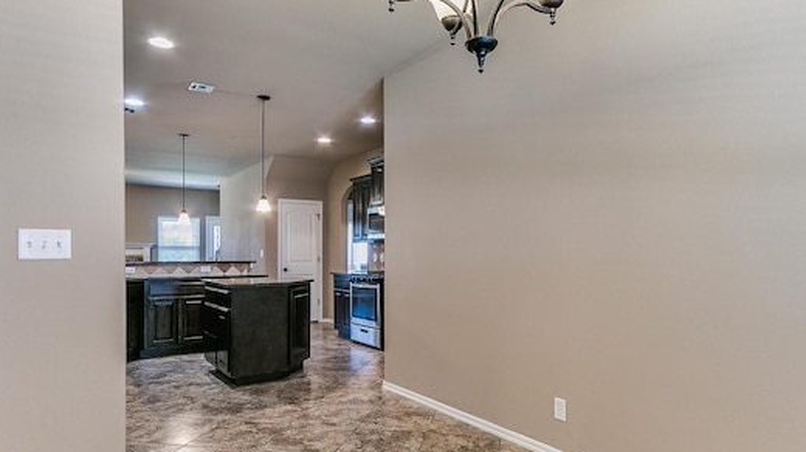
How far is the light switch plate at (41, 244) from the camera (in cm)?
184.2
